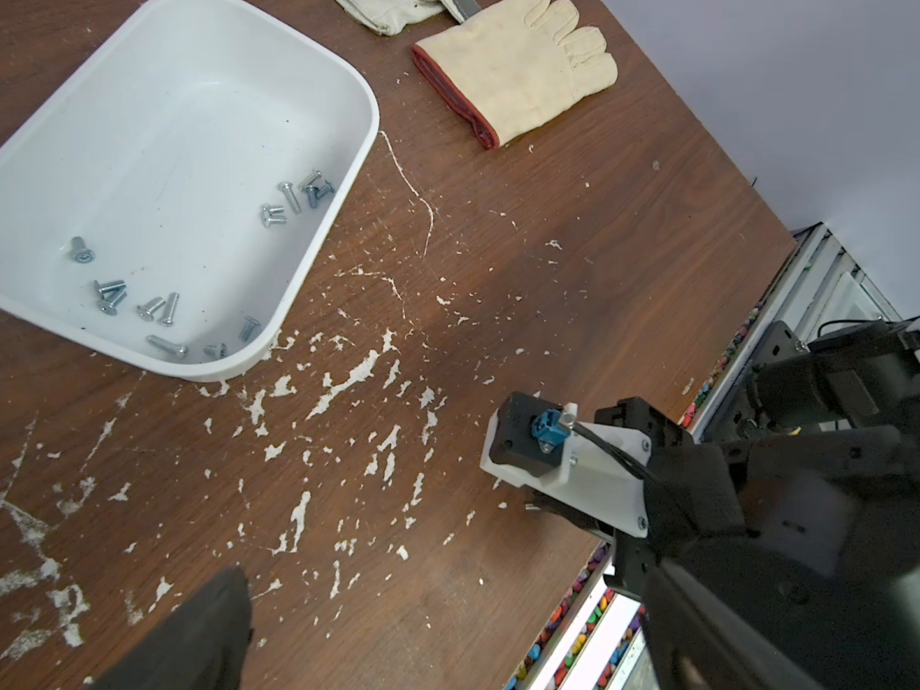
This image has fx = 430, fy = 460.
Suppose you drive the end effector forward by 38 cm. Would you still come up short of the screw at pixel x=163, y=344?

no

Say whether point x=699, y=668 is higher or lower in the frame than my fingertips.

lower

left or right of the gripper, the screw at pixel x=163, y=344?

left

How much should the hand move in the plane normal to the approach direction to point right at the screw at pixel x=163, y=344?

left 17.8 cm, then down 3.5 cm

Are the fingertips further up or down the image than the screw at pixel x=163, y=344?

down

